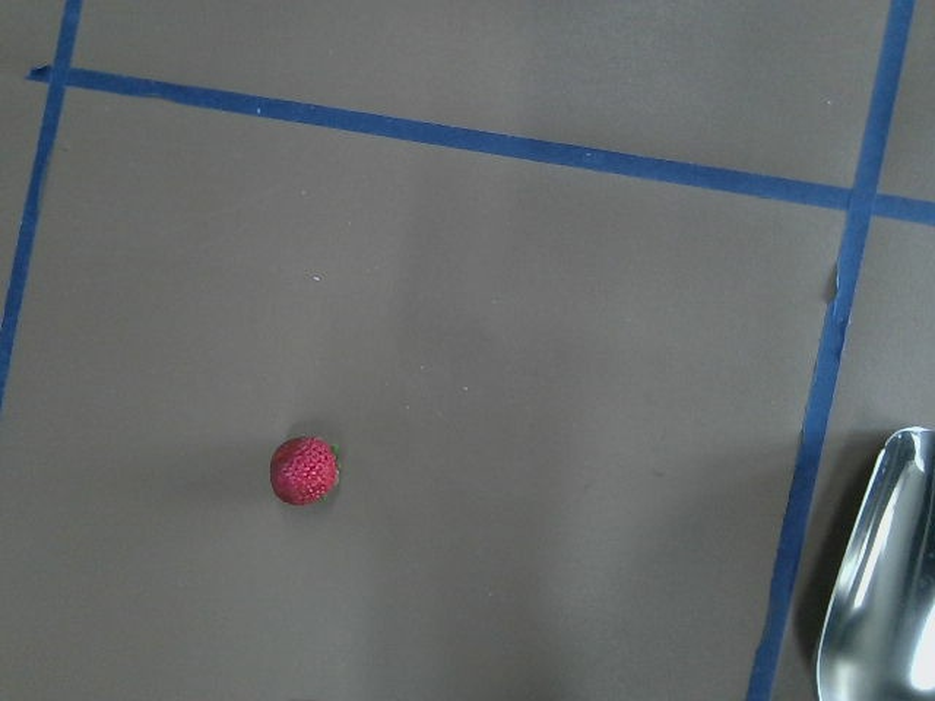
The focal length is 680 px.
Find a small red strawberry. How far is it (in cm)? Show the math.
Location: (303, 466)
Edges: (271, 470), (338, 470)
Apparent size = 338 − 271 = 67 px
Actual size ≈ 3.0 cm
Distance = focal length × actual size / apparent size = 680 × 3.0 / 67 = 30.4 cm
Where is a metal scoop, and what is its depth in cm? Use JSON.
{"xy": [878, 636], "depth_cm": 28.5}
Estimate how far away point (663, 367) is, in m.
0.309
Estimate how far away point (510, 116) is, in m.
0.320
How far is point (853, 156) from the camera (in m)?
0.300
